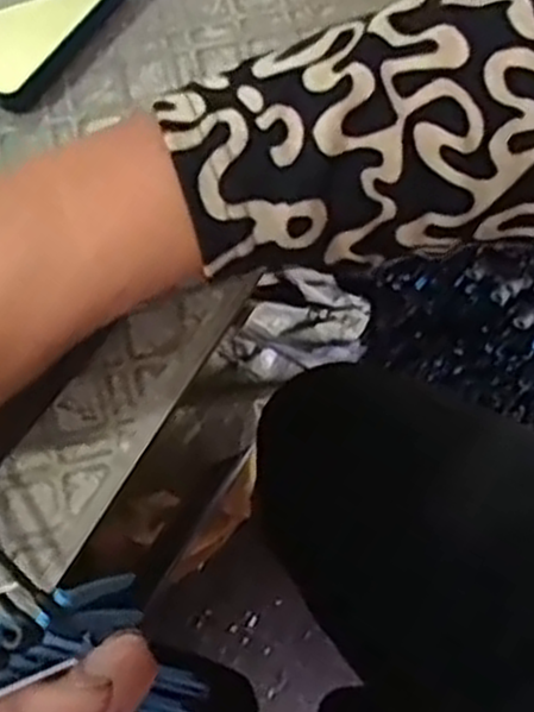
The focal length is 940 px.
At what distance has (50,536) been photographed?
0.305 metres

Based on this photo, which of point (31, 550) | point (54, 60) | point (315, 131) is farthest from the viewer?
point (54, 60)

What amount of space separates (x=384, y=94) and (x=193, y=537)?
0.819 meters

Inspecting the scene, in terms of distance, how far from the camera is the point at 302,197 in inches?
10.02

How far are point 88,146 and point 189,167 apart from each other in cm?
3.1

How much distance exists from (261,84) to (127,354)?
0.107m

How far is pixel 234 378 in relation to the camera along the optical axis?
932mm

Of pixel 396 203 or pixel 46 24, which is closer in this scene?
pixel 396 203

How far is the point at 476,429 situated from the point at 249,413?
37.9cm

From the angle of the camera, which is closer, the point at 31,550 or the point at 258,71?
the point at 258,71

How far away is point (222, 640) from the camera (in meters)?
1.024

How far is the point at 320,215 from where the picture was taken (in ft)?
0.846

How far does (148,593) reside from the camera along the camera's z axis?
3.324 feet

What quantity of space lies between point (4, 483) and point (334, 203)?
14.3 cm

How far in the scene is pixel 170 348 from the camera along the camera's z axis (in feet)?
1.067

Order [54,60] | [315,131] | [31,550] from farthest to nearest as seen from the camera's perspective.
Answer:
[54,60], [31,550], [315,131]

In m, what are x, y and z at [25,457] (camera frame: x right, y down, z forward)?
(-0.080, 0.034, 0.312)

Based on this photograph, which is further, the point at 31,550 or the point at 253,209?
the point at 31,550

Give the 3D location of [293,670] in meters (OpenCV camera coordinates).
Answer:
(0.027, 0.337, 1.028)

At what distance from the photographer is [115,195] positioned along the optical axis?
0.249 metres

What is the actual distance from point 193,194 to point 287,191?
0.084 ft

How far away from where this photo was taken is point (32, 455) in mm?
312

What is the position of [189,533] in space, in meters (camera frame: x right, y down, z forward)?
(-0.084, 0.190, 1.018)
